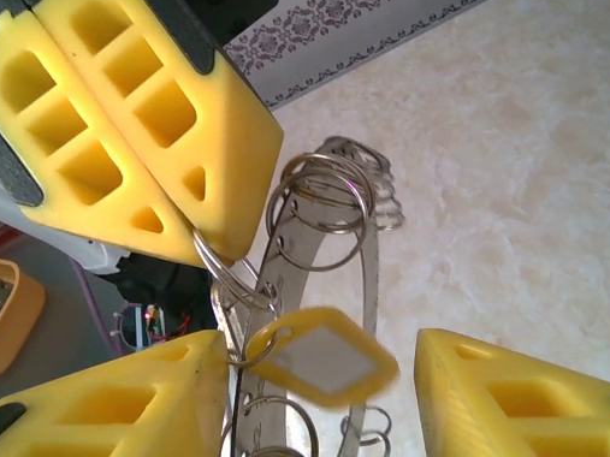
Q1. Guess how far the key located at (319, 355) is from the lens. Measure in inches. Round it.
A1. 4 in

